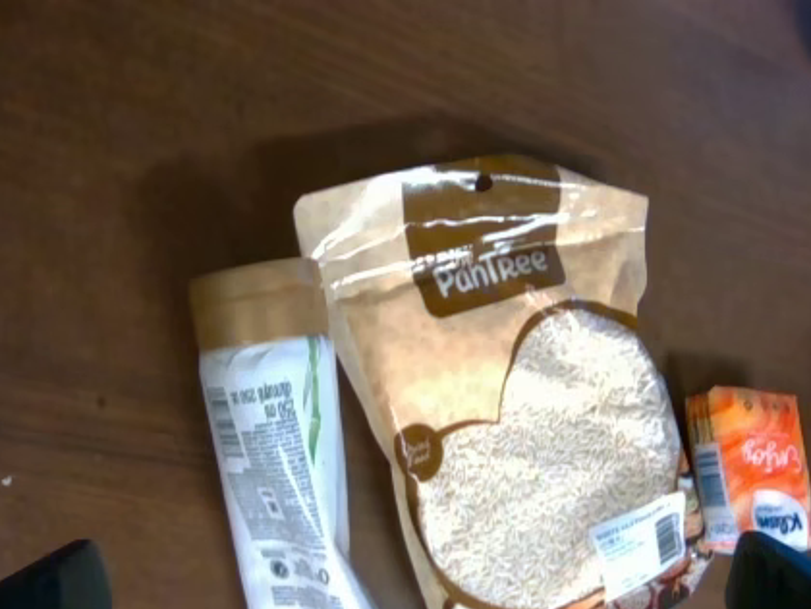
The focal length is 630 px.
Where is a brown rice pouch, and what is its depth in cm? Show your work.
Position in the image: (479, 252)
Endpoints: (385, 449), (650, 358)
Span in pixels = √((650 - 385)² + (449 - 358)²) = 280 px
Real span ≈ 12.8 cm
Distance from the camera = focal length · real span / span in pixels = 630 · 12.8 / 280 = 28.8 cm
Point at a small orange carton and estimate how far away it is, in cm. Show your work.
Position in the image: (744, 432)
Endpoints: (698, 479), (805, 461)
Span in pixels = √((805 - 698)² + (479 - 461)²) = 109 px
Real span ≈ 5.3 cm
Distance from the camera = focal length · real span / span in pixels = 630 · 5.3 / 109 = 30.6 cm
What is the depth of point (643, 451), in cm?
28.7
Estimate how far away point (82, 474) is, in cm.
23.8
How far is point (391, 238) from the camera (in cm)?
26.0
